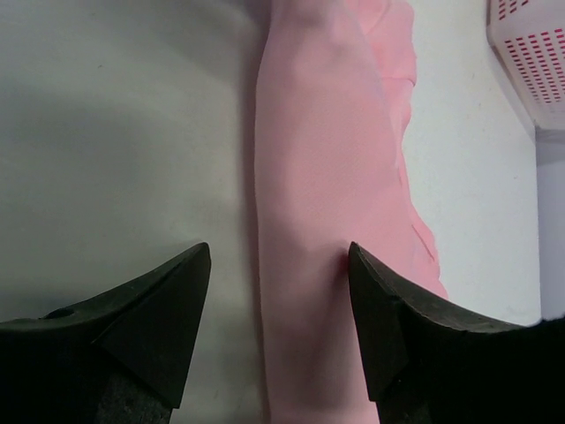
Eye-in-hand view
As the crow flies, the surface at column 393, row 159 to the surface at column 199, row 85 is 10.5 centimetres.
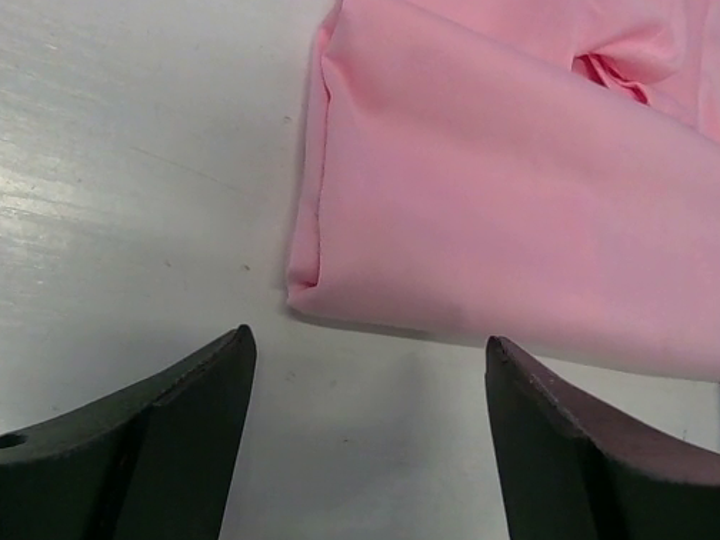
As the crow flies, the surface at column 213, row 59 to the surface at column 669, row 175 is 18.3 centimetres.
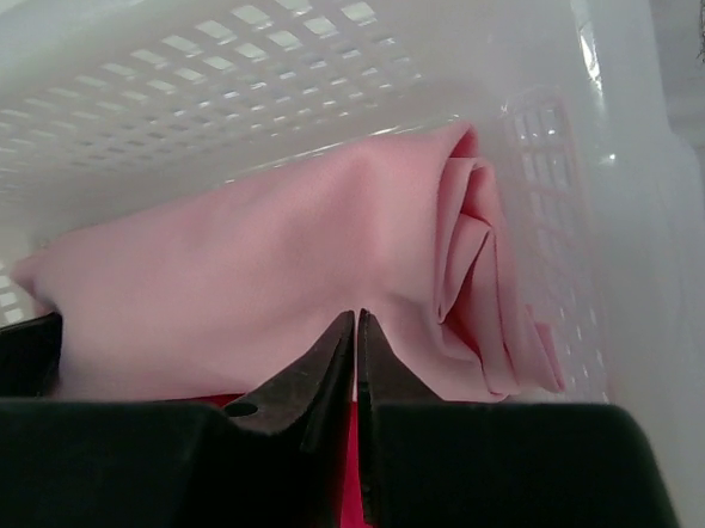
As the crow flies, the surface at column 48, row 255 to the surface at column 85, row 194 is 3.7 centimetres.
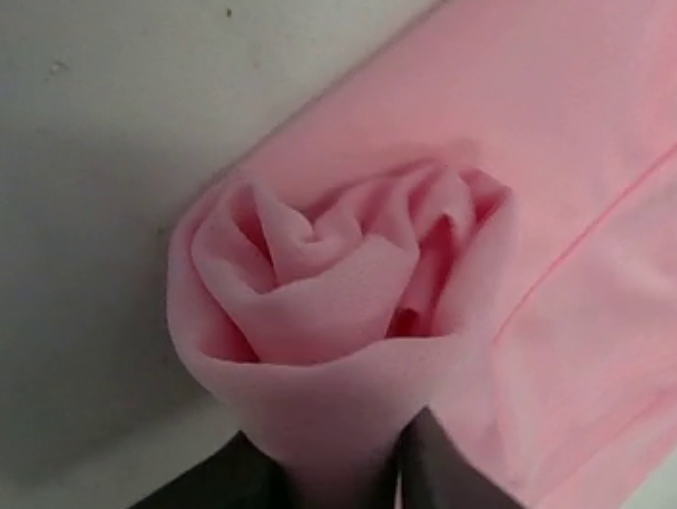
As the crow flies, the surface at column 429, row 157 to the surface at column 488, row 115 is 1.8 centimetres.
